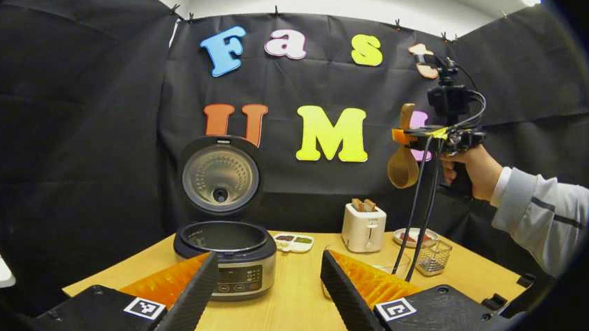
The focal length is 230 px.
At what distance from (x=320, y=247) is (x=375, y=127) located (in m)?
0.702

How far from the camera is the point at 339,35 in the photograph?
106.1 centimetres

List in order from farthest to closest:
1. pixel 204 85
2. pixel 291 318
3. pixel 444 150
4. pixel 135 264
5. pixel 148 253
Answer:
pixel 204 85
pixel 148 253
pixel 135 264
pixel 291 318
pixel 444 150

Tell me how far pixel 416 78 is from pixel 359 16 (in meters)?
0.626

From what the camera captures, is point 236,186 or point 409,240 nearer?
point 236,186

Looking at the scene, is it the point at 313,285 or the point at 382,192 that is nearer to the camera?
the point at 313,285

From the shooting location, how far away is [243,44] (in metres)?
1.042

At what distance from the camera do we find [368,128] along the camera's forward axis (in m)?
1.059

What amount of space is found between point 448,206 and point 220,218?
1.191 meters

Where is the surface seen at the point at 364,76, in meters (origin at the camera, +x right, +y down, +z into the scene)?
(0.381, -0.534, 1.064)

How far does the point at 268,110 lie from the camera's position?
104.9 cm

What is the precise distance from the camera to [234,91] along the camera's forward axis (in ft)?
3.414

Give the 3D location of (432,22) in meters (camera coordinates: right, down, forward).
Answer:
(1.089, -1.218, 1.097)

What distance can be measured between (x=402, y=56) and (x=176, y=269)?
56.74 inches

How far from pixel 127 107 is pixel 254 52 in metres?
0.733

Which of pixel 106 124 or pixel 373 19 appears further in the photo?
pixel 373 19

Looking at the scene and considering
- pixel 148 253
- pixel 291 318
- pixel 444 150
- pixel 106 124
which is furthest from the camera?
pixel 106 124

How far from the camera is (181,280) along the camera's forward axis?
9.7 centimetres

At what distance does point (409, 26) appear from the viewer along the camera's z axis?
3.592 ft

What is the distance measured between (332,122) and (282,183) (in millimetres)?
416

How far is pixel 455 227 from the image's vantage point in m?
1.031

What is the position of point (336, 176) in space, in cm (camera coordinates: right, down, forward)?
(19.9, 6.3, 104.2)

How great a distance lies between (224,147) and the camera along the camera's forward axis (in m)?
0.512
